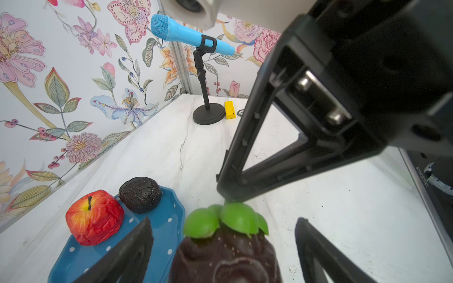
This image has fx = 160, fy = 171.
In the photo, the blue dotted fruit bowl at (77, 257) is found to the left of the gripper.
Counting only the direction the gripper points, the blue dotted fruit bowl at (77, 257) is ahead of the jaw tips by 8 centimeters.
